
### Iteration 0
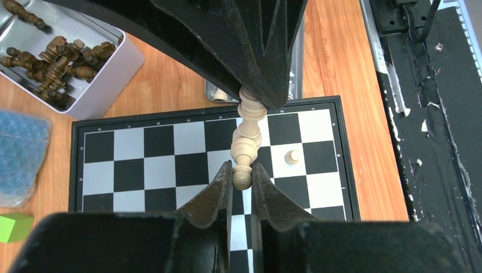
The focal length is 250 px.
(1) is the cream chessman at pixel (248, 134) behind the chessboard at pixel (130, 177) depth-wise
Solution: no
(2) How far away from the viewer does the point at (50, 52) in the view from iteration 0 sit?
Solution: about 31.2 cm

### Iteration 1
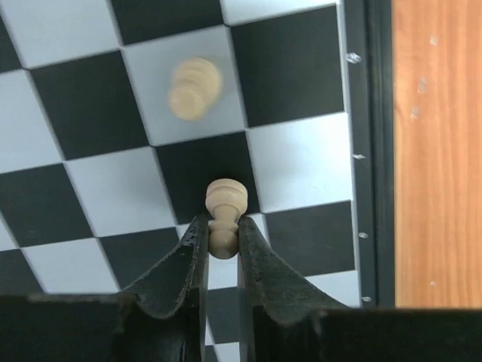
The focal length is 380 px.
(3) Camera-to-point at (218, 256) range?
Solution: about 12.9 cm

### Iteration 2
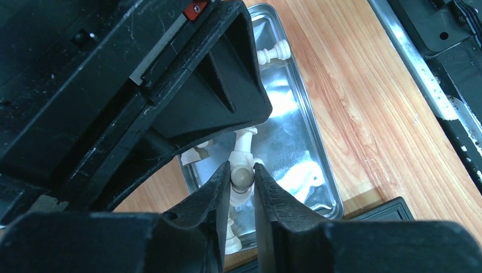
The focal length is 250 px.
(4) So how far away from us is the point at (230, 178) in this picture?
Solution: about 13.1 cm
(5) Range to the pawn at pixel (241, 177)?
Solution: about 13.7 cm
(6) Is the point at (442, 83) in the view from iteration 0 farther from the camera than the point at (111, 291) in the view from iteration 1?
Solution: yes

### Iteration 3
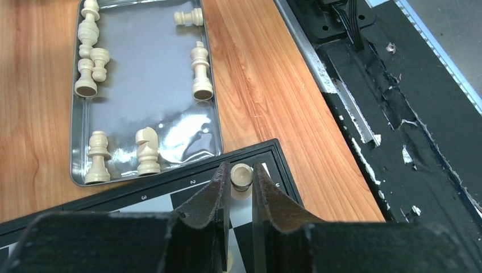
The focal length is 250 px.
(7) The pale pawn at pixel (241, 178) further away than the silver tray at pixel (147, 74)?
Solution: no

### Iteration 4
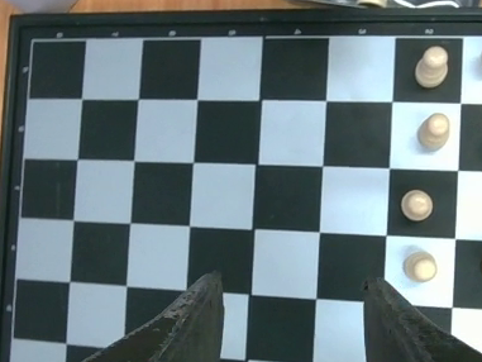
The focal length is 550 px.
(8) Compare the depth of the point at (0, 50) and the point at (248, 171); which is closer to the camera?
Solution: the point at (248, 171)
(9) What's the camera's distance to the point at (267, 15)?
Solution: about 31.1 cm

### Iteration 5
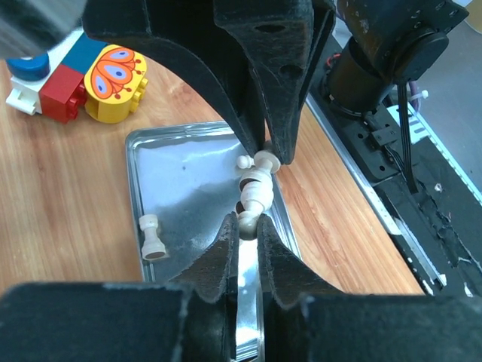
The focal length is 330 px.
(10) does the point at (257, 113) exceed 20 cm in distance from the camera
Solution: no
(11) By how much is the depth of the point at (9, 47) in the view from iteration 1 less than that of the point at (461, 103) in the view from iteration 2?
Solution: 7.1 cm
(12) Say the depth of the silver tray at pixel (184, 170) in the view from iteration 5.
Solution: about 28.5 cm
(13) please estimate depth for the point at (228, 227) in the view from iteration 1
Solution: about 13.0 cm
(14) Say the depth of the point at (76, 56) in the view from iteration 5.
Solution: about 26.5 cm
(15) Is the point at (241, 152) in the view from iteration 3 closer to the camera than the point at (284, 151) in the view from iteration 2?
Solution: yes
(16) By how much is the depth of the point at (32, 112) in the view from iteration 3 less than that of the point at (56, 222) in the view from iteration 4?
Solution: 11.6 cm
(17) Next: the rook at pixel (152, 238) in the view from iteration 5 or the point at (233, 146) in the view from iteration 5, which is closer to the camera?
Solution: the rook at pixel (152, 238) in the view from iteration 5
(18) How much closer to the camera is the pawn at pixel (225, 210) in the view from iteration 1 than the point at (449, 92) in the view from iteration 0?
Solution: 16.3 cm
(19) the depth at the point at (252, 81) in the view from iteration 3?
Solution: about 22.7 cm
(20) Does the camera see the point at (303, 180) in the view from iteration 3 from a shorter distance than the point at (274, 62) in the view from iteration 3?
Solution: yes
